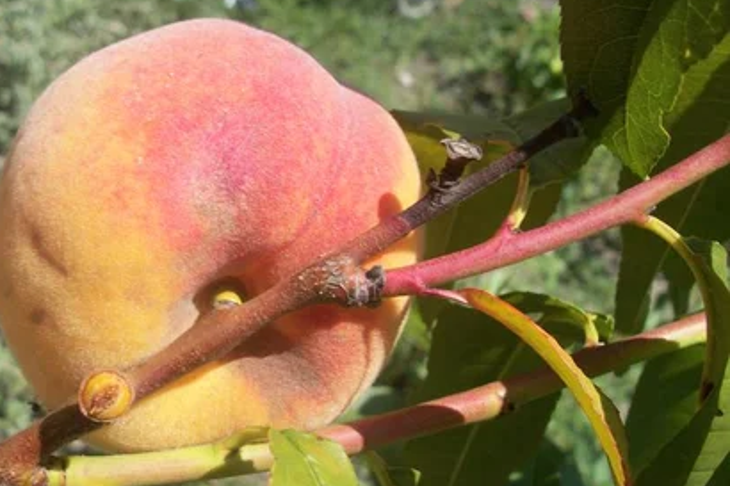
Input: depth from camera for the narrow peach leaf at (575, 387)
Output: 252 millimetres
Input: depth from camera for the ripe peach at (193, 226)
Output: 267 millimetres
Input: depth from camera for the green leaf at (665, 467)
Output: 282 millimetres
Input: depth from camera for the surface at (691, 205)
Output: 316 millimetres
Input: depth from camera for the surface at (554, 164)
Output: 278 millimetres
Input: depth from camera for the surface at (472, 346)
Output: 319 millimetres
